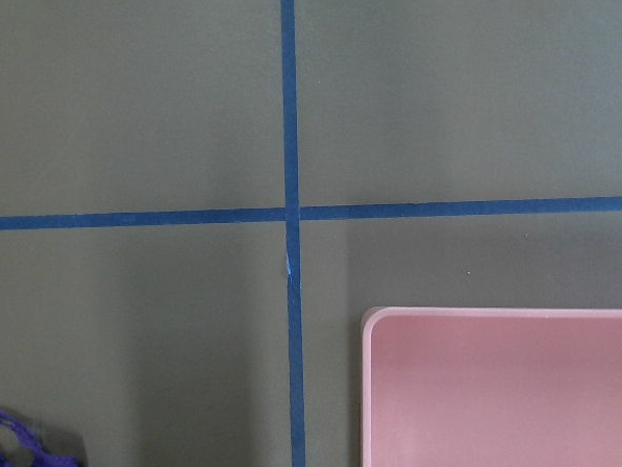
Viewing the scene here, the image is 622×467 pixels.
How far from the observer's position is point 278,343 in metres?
0.351

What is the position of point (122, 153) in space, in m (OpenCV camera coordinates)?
(-0.140, -0.059, 0.358)

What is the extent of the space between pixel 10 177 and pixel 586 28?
44.2 cm

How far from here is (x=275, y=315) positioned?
0.352m

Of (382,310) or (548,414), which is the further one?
(548,414)

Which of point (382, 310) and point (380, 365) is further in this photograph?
point (380, 365)

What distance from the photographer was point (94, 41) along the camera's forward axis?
1.186ft

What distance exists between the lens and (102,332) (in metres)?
0.352

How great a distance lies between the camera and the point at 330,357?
1.148 feet

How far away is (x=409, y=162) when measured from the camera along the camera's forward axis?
35.6 centimetres

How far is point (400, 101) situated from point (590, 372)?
237 mm

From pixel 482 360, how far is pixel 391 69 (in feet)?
0.728

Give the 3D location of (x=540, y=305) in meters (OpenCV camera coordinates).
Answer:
(0.166, 0.052, 0.350)

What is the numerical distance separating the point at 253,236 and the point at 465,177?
0.161m

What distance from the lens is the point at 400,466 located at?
0.342 meters

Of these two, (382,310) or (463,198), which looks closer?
(382,310)

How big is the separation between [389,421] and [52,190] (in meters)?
0.300

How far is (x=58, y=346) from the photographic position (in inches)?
13.85

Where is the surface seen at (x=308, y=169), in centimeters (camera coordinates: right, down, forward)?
(-0.2, -4.7, 35.7)

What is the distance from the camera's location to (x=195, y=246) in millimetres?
354

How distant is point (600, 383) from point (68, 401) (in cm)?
38.4
